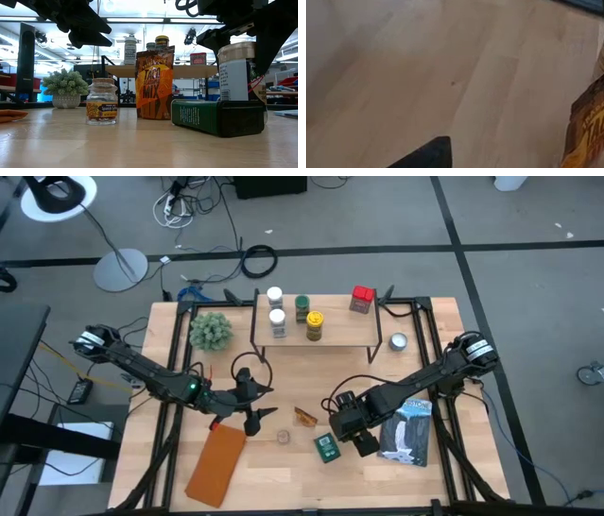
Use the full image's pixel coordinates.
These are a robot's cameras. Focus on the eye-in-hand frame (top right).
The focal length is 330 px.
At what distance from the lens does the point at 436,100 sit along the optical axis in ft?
1.096

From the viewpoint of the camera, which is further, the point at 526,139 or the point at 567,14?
the point at 567,14

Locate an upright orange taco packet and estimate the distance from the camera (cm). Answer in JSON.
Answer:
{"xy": [594, 131], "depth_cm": 20.1}

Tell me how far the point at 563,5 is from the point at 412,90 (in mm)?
245

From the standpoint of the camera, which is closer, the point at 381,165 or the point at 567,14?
the point at 381,165

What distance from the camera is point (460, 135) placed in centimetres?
30.2

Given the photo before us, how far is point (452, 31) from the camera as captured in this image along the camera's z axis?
412 mm

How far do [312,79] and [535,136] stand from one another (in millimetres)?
235

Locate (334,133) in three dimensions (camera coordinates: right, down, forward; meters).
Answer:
(-0.105, 0.045, 0.313)

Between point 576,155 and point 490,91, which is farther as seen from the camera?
point 490,91

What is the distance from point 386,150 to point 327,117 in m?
0.071

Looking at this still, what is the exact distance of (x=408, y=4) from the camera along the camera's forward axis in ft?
1.499

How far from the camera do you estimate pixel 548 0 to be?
1.484 feet

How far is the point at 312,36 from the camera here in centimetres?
41.4

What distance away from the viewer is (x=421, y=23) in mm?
426

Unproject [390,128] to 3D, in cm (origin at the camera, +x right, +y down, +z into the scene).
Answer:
(-5.7, 4.1, 31.2)

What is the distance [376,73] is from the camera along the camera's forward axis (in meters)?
0.365

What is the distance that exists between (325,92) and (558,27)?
0.278m
